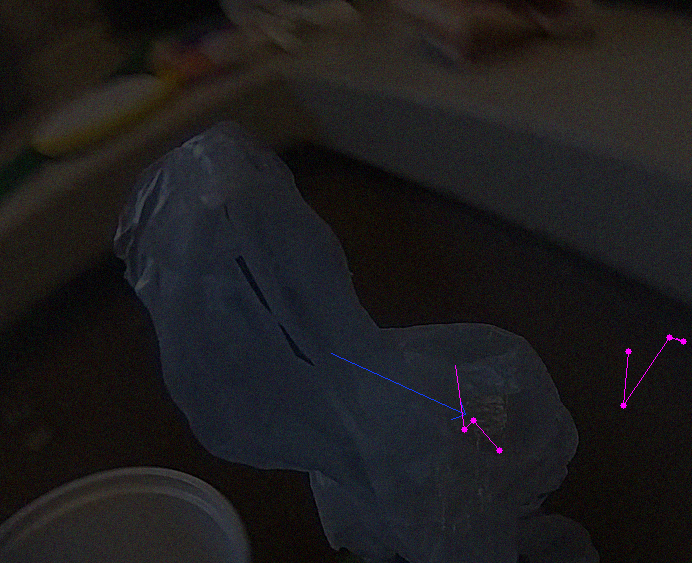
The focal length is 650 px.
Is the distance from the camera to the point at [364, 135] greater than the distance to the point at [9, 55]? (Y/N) N.
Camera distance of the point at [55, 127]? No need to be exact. Around 46 centimeters.
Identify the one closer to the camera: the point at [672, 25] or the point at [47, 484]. The point at [672, 25].
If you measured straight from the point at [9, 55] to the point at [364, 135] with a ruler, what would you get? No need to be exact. Around 73 centimeters.
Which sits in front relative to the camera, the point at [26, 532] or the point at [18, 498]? The point at [26, 532].
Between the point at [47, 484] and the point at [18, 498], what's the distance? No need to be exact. Around 3 centimeters.
